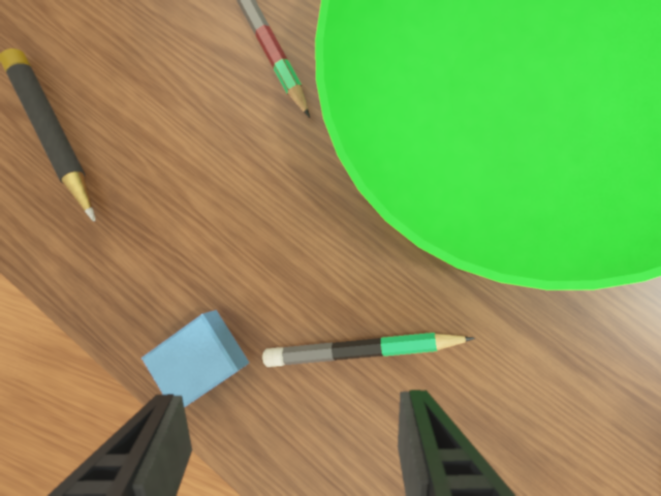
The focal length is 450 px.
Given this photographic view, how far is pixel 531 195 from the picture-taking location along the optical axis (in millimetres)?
198

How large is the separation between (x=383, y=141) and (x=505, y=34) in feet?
0.24

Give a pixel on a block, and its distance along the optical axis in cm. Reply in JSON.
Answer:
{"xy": [195, 358], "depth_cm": 21.6}

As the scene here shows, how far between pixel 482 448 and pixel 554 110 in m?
0.15

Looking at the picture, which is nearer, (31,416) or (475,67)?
(475,67)

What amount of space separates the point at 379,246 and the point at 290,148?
0.07 metres

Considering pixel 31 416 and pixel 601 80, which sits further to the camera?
pixel 31 416

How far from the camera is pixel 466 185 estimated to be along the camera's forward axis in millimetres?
202

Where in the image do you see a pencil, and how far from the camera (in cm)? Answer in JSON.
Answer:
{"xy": [360, 348], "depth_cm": 21.1}

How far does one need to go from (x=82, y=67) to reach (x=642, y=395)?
1.052 ft

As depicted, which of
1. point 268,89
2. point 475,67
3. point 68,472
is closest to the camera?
point 475,67

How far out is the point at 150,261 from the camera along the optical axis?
241 millimetres

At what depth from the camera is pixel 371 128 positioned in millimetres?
194

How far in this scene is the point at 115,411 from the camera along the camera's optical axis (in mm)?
244

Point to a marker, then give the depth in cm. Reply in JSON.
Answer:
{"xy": [46, 126], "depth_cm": 24.0}

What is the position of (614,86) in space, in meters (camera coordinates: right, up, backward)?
(0.122, 0.069, -0.195)

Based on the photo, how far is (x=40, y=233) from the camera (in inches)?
10.00

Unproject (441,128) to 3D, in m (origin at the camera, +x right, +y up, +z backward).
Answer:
(0.051, 0.055, -0.208)

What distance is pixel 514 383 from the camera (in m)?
0.20

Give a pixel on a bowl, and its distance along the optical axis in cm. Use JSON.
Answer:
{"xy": [504, 130], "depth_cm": 20.3}

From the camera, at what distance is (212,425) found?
9.17 inches
